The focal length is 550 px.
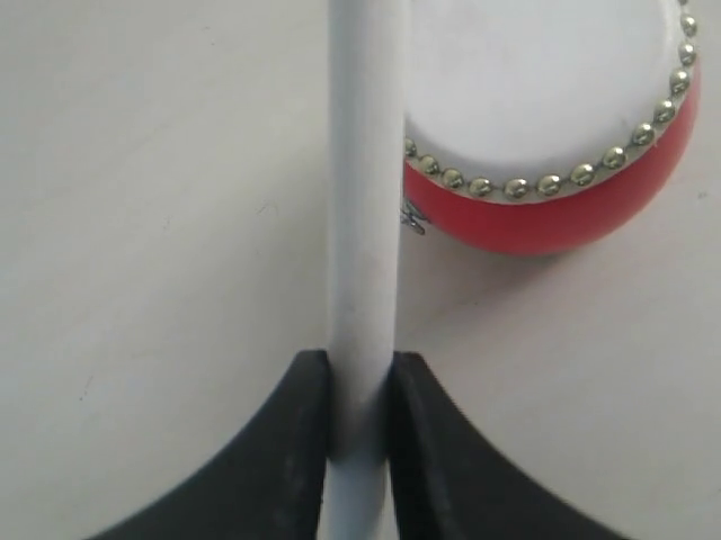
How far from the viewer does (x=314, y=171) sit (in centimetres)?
35.5

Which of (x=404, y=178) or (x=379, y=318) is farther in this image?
(x=404, y=178)

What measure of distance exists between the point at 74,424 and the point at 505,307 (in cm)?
28.3

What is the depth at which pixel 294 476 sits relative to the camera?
0.072 meters

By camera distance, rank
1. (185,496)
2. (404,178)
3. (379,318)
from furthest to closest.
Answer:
(404,178)
(379,318)
(185,496)

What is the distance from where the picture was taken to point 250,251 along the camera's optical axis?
1.164ft

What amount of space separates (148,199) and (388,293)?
1.084ft

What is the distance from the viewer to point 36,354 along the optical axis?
38.7 cm

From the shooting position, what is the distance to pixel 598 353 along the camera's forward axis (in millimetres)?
276

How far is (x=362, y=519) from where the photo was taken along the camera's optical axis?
11.4cm

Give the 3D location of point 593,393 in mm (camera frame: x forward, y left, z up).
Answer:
(273, -114, -72)

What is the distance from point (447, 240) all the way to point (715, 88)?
0.158 m

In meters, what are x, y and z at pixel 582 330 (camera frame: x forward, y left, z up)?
(0.281, -0.113, -0.043)

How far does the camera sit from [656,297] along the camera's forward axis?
27.5cm

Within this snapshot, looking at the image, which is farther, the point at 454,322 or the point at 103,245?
the point at 103,245

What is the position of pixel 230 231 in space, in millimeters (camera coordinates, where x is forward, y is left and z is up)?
(363, 84, 9)

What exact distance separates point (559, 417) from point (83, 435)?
0.289 metres

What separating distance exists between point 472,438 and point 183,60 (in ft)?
1.310

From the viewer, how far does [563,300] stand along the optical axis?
28.8 centimetres

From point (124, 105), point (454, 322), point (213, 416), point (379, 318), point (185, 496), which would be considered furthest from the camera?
point (124, 105)

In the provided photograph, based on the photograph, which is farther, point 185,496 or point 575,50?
point 575,50

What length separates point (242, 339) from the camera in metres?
0.341
